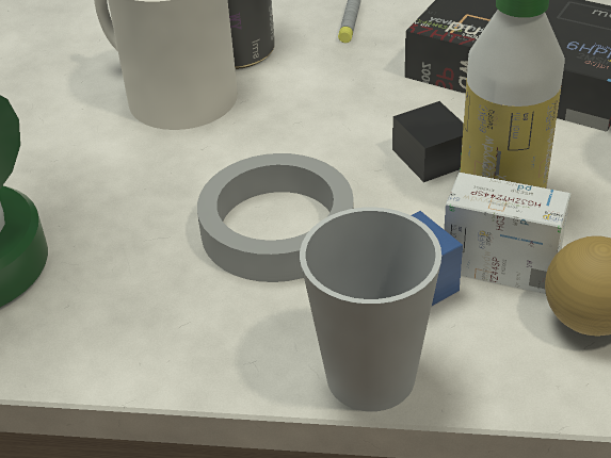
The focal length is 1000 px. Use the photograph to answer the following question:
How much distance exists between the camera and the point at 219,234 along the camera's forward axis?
62.7cm

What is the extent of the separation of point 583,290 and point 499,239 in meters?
0.06

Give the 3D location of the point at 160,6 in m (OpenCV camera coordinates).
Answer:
(-0.100, -0.153, 0.686)

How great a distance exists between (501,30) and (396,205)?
0.15m

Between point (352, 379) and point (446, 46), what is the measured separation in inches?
12.71

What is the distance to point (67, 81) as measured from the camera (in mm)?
813

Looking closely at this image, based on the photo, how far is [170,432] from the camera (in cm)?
56.7

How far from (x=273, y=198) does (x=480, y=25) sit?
0.719 ft

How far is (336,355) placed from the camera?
0.52 m

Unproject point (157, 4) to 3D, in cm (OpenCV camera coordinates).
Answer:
(-10.2, -15.4, 68.5)

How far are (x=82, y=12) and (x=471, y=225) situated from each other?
1.534 feet

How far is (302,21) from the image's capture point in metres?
0.87

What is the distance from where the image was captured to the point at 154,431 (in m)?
0.57

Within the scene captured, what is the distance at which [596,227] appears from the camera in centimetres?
65.2

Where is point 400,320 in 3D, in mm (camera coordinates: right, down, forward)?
(46, 45, 491)

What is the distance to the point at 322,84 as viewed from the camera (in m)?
0.79

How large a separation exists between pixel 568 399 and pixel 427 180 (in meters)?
0.20

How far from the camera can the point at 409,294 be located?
481 millimetres
